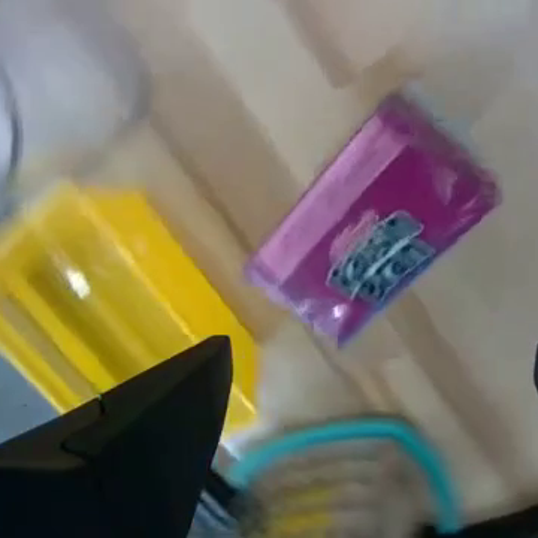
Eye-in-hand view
(1) Align with the yellow bin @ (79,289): left or right?
(a) right
(b) left
Solution: (b)
(2) Along the gripper frame's vertical axis, how far is the pink Raisin Bran mini box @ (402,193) from where the gripper points?
(a) down: 31 millimeters
(b) up: 31 millimeters
Solution: (b)
(3) Lateral shift needed to align the end effector with the pink Raisin Bran mini box?
Solution: Right: 6 millimeters
